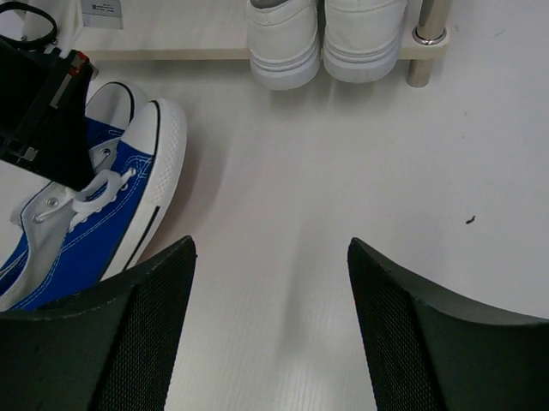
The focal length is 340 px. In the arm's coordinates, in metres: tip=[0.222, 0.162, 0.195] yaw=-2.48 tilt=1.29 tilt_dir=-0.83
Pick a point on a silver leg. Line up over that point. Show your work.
Silver leg: at (430, 32)
Spot straight below the gripper: (319, 301)
Gap right in the picture ≈ 0.121 m
Gap up in the picture ≈ 0.227 m
Picture right, in the arm's axes = (cos(yaw), sin(yaw)) = (cos(-2.48), sin(-2.48)) = (-0.789, -0.614)
Picture up, in the arm's axes = (-sin(yaw), cos(yaw)) = (0.614, -0.789)
Move = gap right · picture right + gap up · picture up = 0.121 · (-0.789, -0.614) + 0.227 · (0.614, -0.789) = (0.044, -0.253) m
Target = tip + move = (0.222, 0.162) + (0.044, -0.253) = (0.266, -0.091) m
Distance to move = √(0.044² + (-0.253)²) = 0.257 m
Lined up before moving (within 0.02 m)? 0.257 ≥ 0.02, so no
